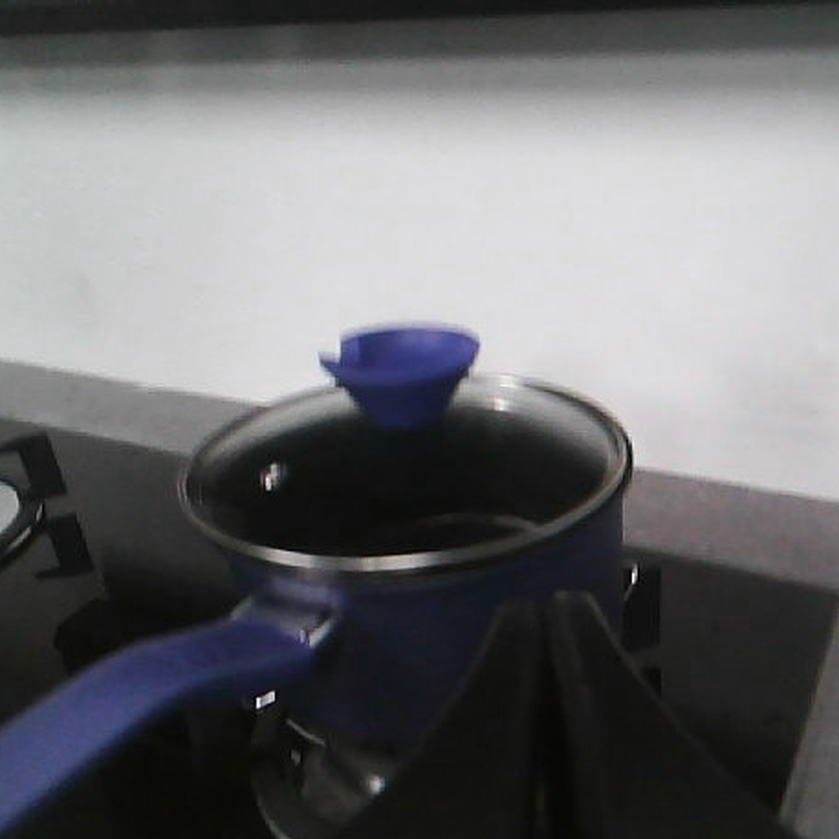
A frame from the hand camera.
The span of the blue cone knob located at (x=403, y=374) from edge to edge is 46 mm.
The distance from the blue cone knob located at (x=403, y=374) to the pot located at (x=380, y=566) is 70 mm.
